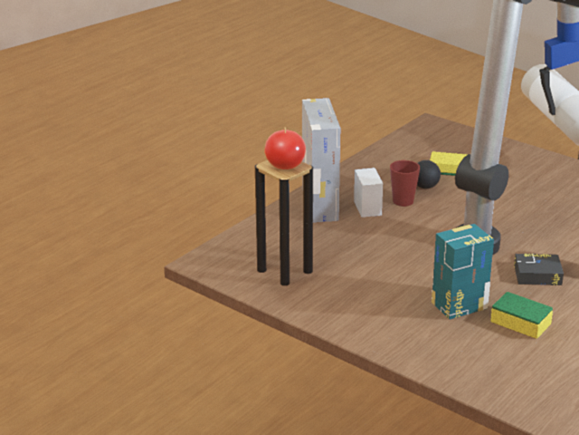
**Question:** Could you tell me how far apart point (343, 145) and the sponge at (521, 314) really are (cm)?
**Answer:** 269 cm

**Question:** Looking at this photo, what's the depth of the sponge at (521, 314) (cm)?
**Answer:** 218 cm

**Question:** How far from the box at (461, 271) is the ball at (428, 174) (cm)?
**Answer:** 51 cm

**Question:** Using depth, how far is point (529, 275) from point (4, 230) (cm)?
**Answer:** 242 cm

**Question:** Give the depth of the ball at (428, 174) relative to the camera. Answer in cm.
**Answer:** 265 cm

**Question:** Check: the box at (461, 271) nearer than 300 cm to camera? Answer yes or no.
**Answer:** Yes

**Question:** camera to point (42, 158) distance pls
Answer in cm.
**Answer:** 473 cm

